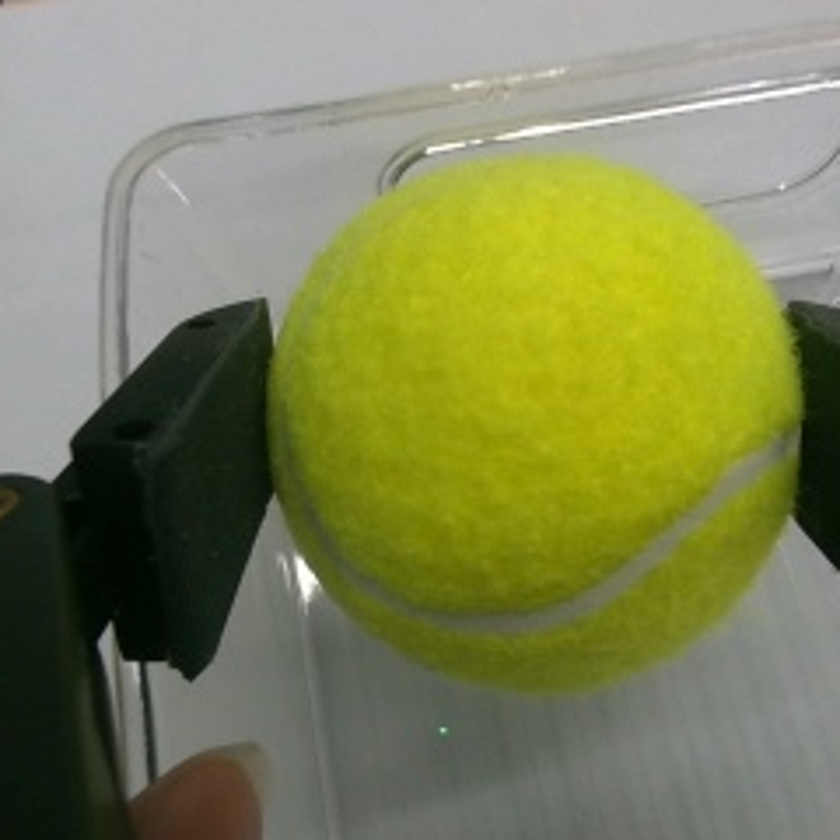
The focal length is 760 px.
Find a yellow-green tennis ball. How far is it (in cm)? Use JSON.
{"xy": [530, 421], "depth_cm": 6.4}
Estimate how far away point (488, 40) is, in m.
0.207
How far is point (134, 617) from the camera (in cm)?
7.8
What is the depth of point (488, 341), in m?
0.066
